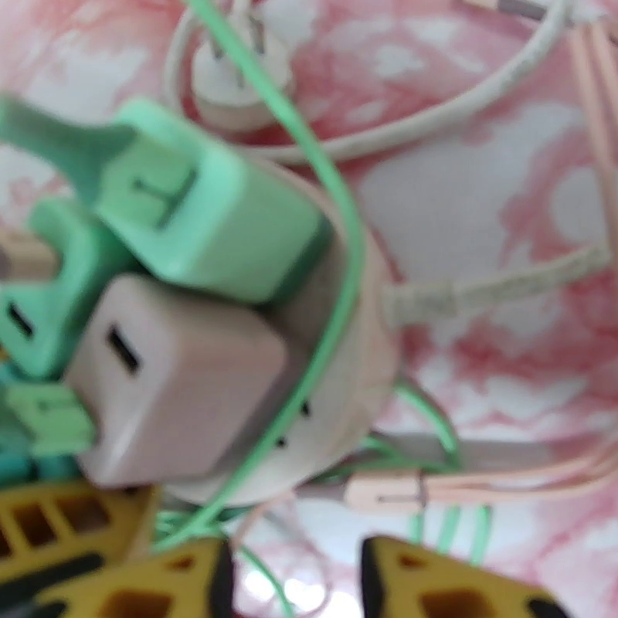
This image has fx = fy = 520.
In image pixels, stepping by dx = x of the round pale socket at pixel [327, 431] minus x of the pink plug at pixel [174, 385] moves you which way, right or left? Answer: right
Suppose the robot wants the pink plug at pixel [174, 385] dead centre in its view. Should it rotate the camera left or right? Answer: left
